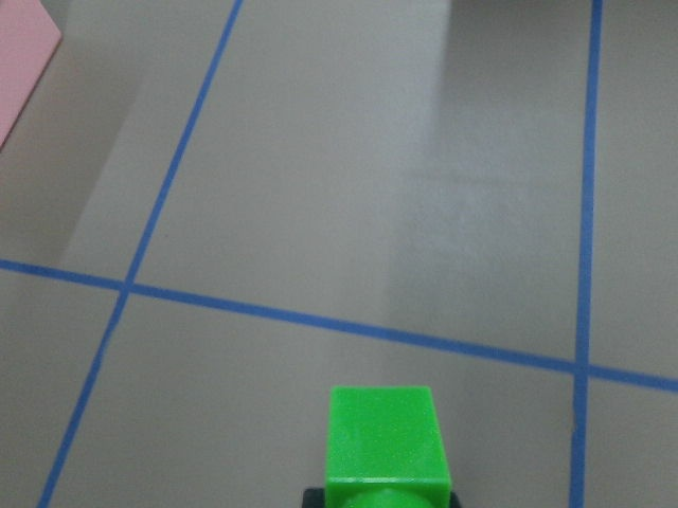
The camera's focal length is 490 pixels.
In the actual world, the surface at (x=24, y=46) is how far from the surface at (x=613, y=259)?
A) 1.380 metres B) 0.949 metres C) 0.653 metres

C

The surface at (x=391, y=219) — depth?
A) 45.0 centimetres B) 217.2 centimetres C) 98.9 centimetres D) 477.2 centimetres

A

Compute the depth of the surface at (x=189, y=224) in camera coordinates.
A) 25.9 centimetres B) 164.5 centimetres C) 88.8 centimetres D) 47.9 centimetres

D

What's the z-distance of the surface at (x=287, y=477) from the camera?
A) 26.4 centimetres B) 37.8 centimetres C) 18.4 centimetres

B

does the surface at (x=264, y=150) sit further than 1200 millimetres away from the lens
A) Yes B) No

B

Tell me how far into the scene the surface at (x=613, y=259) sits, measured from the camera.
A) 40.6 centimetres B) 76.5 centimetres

A

